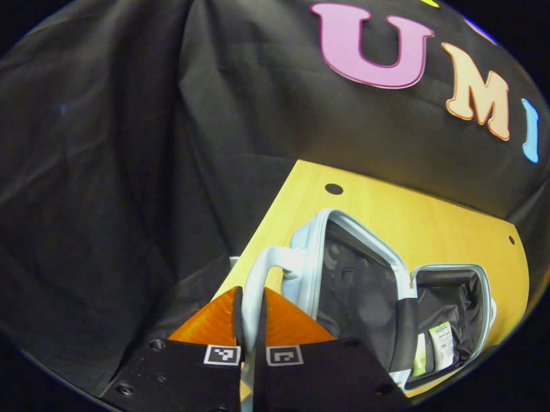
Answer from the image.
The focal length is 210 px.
pixel of the wooden counter ... (411, 218)
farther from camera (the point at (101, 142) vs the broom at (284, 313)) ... not in this picture
